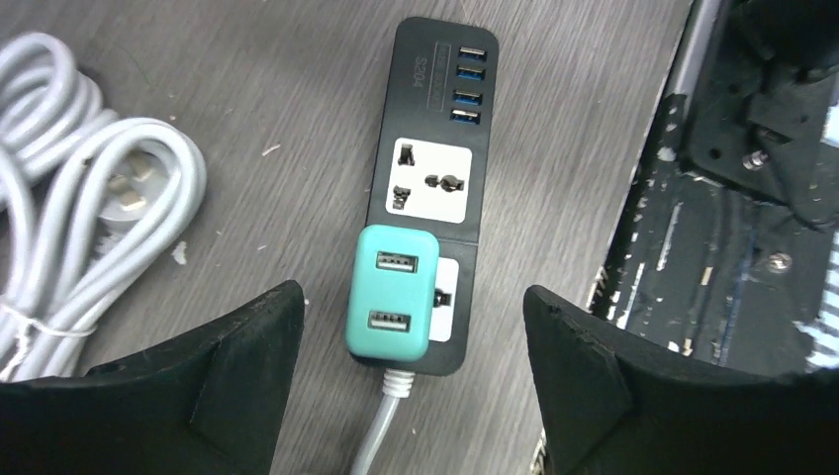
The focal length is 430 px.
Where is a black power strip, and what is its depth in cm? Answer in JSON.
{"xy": [429, 175], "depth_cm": 18.3}
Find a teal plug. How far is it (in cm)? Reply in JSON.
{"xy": [397, 251], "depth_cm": 13.1}
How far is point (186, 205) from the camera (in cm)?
16.2
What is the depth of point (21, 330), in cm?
15.6
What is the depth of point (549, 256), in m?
0.21
